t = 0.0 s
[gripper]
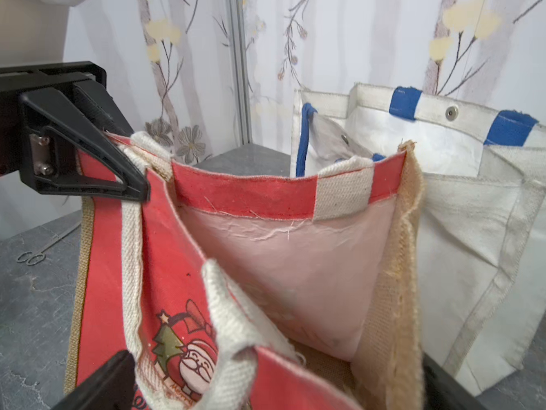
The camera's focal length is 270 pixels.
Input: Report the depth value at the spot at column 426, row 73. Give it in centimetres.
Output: The depth is 56.1 cm.
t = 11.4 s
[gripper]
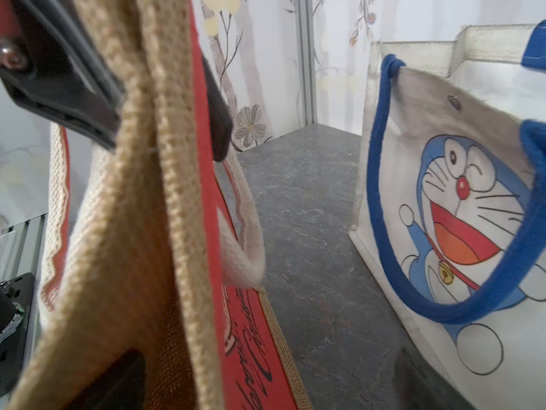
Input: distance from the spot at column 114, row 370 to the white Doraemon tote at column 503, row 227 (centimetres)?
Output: That's roughly 22.8 cm.
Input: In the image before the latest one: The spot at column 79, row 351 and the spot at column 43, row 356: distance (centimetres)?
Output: Around 21.4 cm.
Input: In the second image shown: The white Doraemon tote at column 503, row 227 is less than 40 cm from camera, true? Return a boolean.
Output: true
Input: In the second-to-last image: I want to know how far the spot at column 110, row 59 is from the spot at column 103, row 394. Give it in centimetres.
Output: About 75.8 cm, straight-line.
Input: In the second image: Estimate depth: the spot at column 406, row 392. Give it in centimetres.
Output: Somewhere near 8.7 cm.
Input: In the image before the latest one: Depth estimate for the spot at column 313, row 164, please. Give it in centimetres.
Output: It's roughly 38.1 cm from the lens.
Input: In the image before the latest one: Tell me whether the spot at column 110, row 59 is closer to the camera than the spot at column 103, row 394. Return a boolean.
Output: false
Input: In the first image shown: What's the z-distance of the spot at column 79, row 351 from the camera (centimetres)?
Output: Somewhere near 19.9 cm.
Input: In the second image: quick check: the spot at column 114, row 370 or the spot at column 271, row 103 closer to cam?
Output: The spot at column 114, row 370, I think.
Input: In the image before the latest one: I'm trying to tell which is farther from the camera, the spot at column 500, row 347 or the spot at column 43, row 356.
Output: The spot at column 43, row 356 is the more distant one.
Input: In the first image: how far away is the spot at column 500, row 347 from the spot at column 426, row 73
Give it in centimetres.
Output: Roughly 47.1 cm in a straight line.
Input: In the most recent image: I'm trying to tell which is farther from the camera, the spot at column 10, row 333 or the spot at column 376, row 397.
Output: That's the spot at column 10, row 333.
